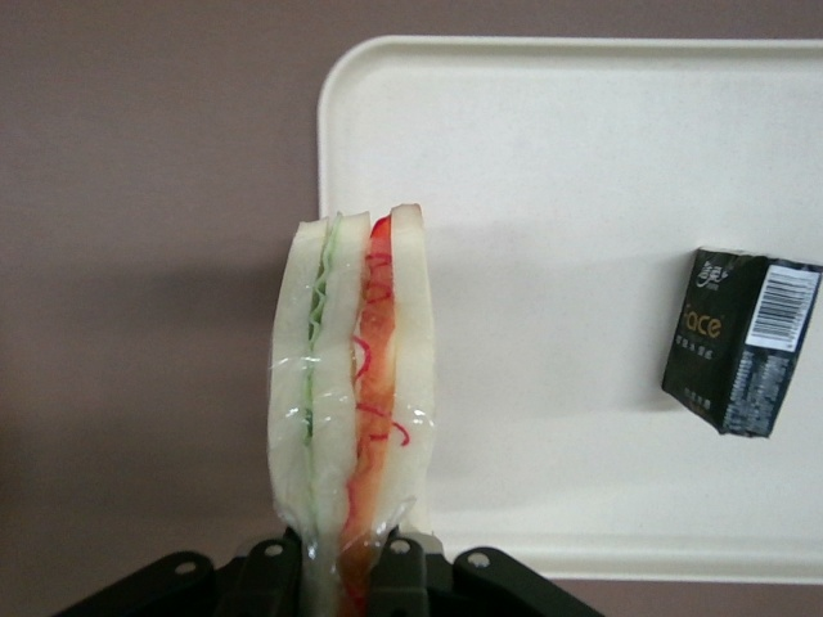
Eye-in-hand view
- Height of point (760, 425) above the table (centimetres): 4.8
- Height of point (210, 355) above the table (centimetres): 0.0
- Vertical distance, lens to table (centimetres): 25.4
